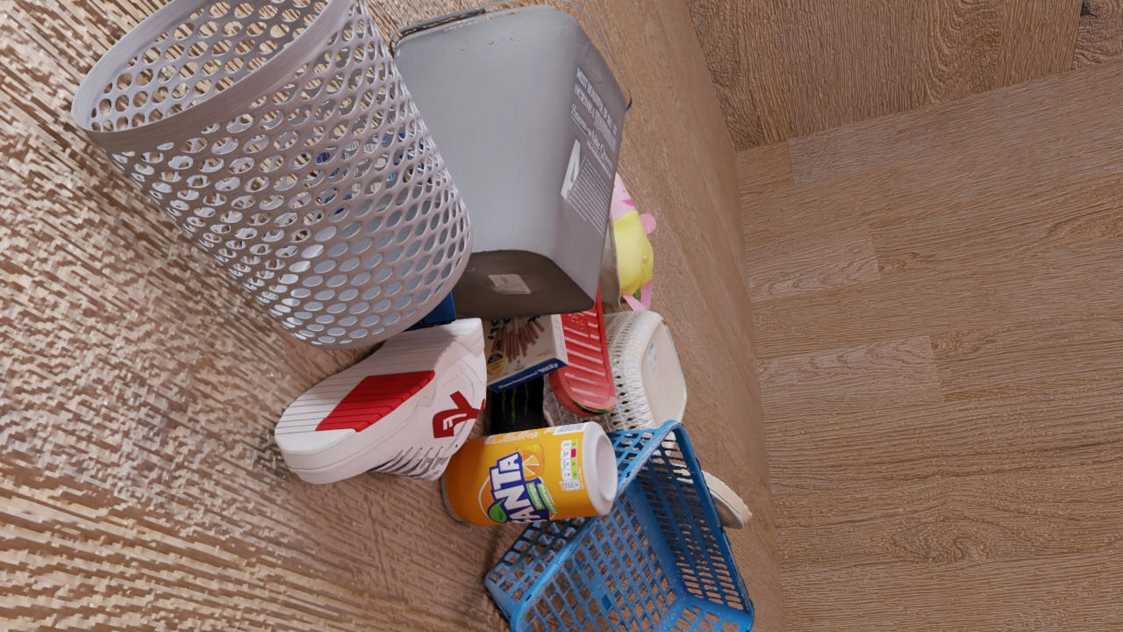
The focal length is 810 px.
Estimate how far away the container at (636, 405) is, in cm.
96.5
